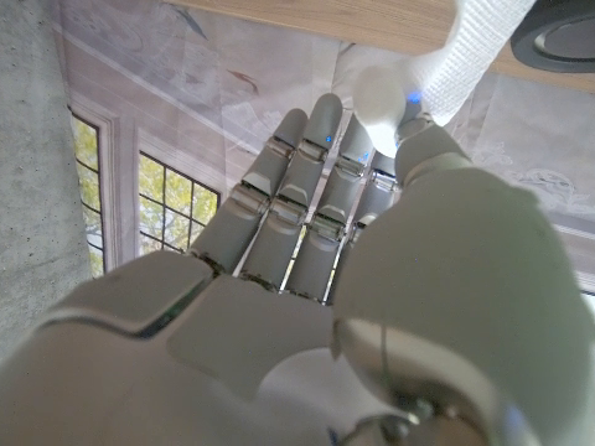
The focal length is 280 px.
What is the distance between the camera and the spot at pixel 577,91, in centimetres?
43.3
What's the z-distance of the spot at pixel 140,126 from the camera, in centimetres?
52.0
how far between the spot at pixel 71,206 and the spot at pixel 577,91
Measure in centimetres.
106.4
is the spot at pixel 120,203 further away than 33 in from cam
No
